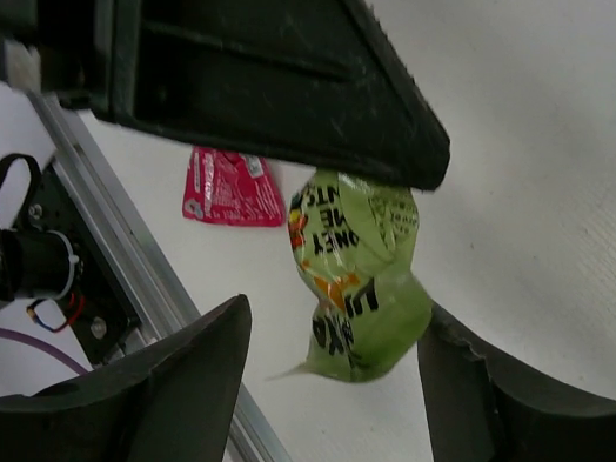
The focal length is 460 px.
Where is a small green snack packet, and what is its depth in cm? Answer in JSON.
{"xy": [357, 278], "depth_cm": 12.2}
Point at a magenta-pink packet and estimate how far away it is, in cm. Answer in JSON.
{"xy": [227, 188], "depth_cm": 35.3}
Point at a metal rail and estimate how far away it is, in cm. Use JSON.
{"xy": [152, 299], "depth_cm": 41.6}
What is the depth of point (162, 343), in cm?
10.2
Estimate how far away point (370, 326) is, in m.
0.122
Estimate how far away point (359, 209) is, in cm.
12.5
